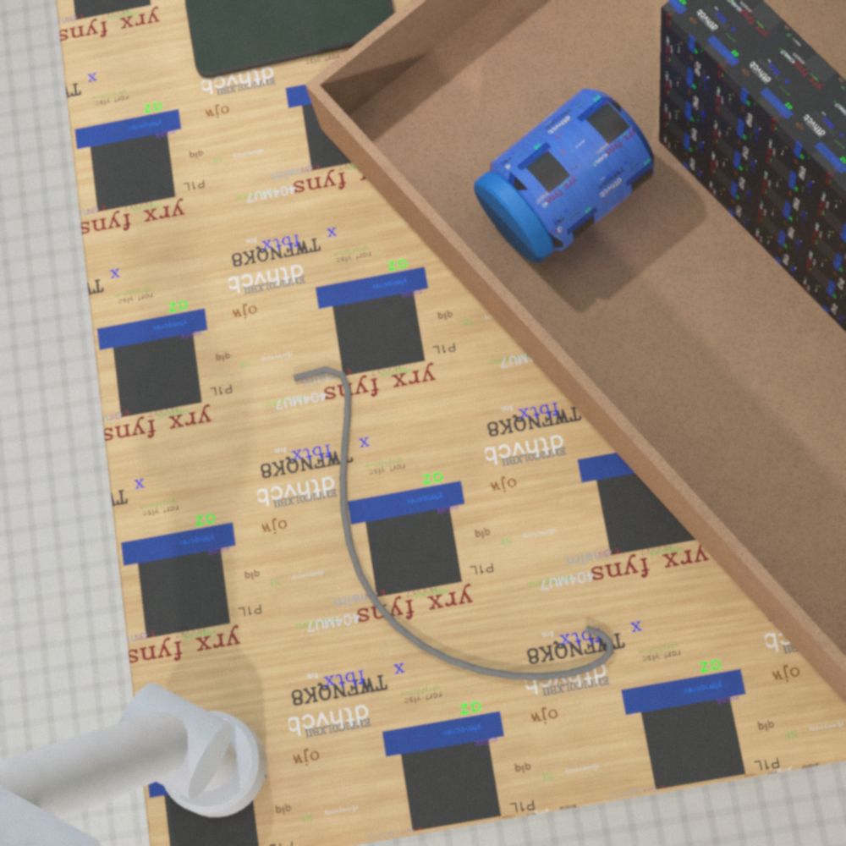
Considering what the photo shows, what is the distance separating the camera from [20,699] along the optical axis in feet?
7.689

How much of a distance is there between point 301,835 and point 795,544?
1.306 feet

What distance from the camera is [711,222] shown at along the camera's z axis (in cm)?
142.1

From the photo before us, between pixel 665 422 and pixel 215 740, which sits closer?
pixel 215 740

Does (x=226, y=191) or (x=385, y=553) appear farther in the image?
(x=226, y=191)

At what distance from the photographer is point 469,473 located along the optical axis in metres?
1.389

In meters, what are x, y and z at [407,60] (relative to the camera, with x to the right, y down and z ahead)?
(-0.012, -0.277, 1.473)

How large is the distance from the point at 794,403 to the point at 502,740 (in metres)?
0.317

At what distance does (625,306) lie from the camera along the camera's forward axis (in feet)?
4.625

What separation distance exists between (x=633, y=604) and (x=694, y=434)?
0.131 metres

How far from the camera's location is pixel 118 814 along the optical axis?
7.512 feet

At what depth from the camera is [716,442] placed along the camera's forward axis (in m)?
1.373

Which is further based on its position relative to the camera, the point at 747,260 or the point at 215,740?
the point at 747,260

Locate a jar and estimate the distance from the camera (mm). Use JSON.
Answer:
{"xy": [565, 174], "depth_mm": 1359}

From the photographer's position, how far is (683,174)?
143.5 centimetres

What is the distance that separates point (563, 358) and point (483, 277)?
0.272 feet

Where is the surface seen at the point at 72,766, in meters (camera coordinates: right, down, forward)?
(-0.187, 0.183, 1.027)

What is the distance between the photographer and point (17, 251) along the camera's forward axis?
2519mm
